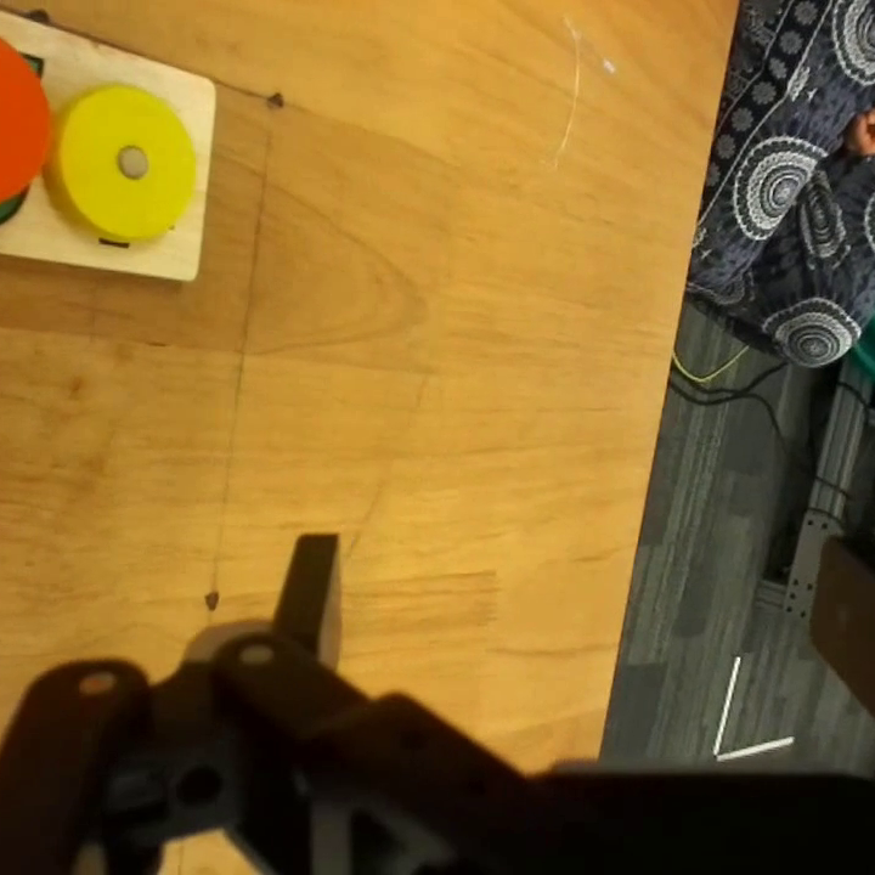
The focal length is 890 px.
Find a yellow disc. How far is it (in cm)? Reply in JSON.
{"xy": [120, 168], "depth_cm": 21.3}
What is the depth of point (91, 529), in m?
0.248
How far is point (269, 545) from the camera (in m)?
0.288
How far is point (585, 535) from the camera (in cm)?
39.9
